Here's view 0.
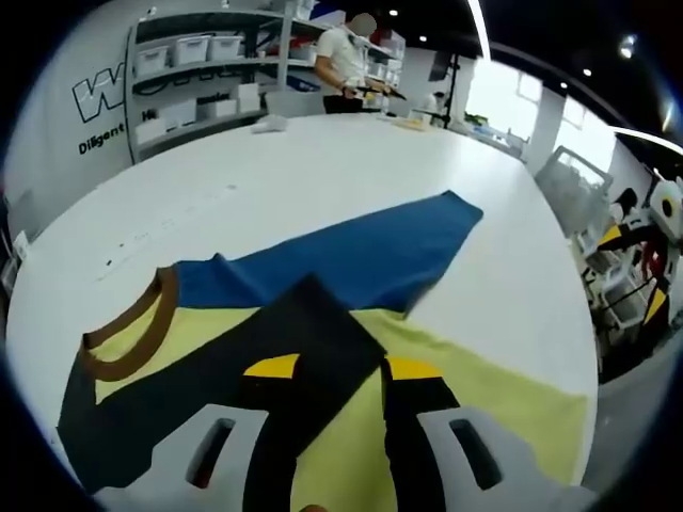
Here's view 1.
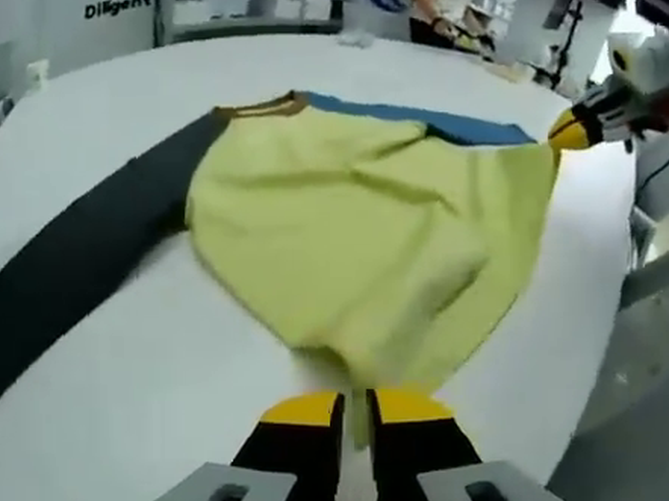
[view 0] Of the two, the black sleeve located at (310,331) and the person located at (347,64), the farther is the person.
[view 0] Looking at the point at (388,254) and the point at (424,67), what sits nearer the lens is the point at (388,254).
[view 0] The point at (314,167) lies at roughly 41.6 cm from the camera.
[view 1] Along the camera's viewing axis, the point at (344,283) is 20.8 cm out.
